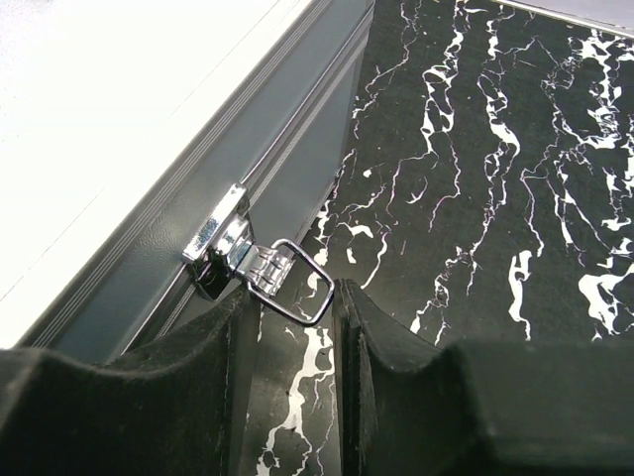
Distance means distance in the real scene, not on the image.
> Give me the direct distance from point x=267, y=375 to point x=458, y=48.
~32.6cm
> Give me the direct distance from point x=576, y=253 to point x=202, y=287.
~25.5cm
> Give me the direct distance from point x=566, y=166 to point x=84, y=334.
~33.3cm
